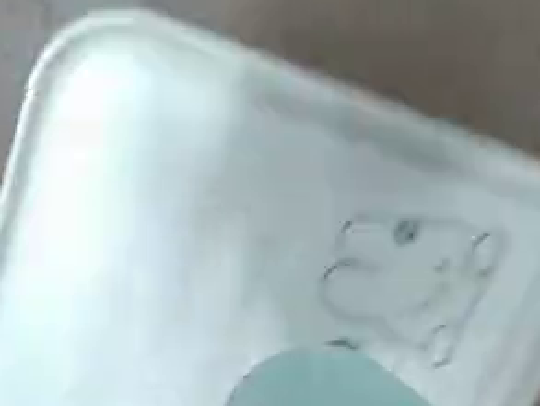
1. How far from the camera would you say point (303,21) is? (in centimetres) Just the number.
25.7
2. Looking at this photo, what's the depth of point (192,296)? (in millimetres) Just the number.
274
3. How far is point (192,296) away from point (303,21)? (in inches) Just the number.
4.2
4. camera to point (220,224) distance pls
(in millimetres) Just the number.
269
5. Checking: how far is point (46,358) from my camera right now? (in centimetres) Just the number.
27.5
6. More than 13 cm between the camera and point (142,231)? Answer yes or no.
yes
